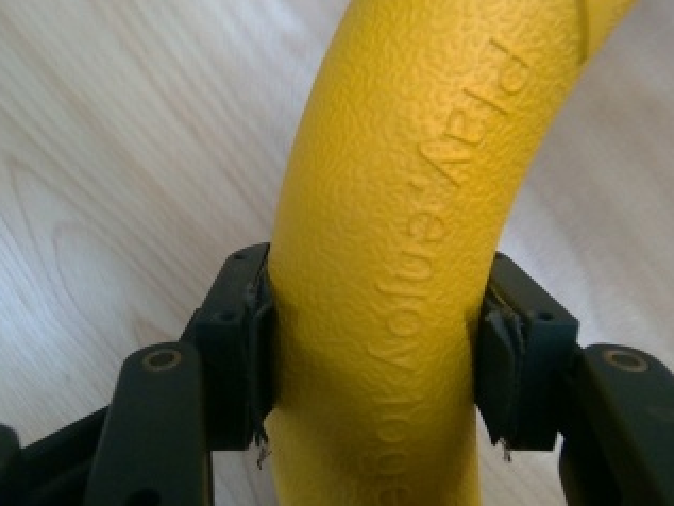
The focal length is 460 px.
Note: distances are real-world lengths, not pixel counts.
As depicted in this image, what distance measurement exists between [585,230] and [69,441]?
0.521ft

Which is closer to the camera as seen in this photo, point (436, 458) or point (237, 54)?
point (436, 458)

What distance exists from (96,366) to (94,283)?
0.092 feet

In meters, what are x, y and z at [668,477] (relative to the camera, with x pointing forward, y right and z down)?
(0.049, 0.034, 0.023)

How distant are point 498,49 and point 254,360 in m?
0.057

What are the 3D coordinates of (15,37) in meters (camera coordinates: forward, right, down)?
(0.160, -0.114, -0.077)

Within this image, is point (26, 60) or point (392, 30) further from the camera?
point (26, 60)

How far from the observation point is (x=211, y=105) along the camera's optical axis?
0.159 meters

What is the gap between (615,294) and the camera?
15.8 centimetres

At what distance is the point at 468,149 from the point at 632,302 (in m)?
0.129

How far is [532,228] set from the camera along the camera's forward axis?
159 mm

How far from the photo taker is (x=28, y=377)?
153mm

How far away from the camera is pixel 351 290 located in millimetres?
69

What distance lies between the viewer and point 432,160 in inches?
2.51

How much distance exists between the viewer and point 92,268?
15.5 centimetres

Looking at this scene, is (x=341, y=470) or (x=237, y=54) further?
(x=237, y=54)

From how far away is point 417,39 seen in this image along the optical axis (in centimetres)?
6.1

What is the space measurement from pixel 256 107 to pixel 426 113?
11.0 centimetres

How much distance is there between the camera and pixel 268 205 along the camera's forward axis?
0.158 metres

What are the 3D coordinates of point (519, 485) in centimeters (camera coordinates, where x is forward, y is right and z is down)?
(15.5, 6.1, 7.8)

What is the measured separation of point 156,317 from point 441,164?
0.405 feet
